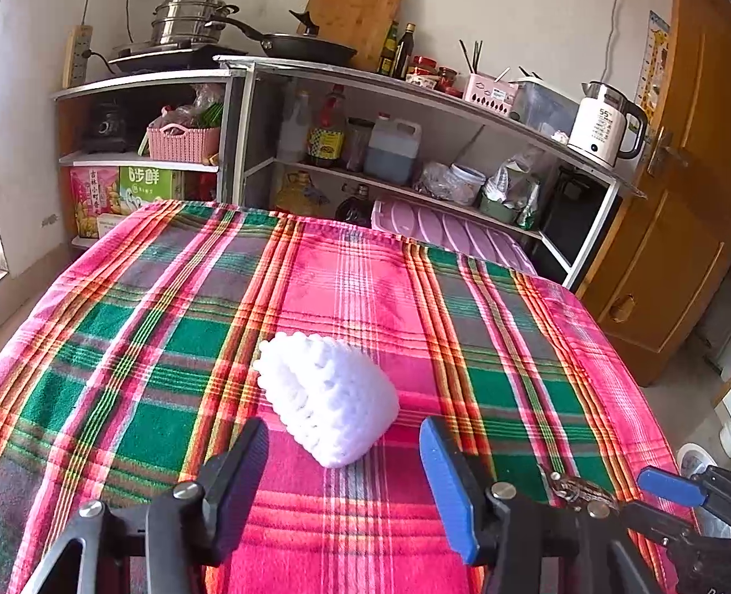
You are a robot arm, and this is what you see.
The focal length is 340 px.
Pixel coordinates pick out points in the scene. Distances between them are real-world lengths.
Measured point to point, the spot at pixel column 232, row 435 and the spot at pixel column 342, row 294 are 15.2 centimetres apart.
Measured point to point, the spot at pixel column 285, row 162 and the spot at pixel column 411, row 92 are 52.0 centimetres apart.
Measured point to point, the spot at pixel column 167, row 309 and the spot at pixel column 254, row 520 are 15.8 centimetres apart.
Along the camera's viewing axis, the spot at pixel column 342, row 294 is 27.8 centimetres out.
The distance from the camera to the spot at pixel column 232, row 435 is 15.3 centimetres.
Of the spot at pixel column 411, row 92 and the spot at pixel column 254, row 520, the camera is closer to the spot at pixel column 254, row 520.
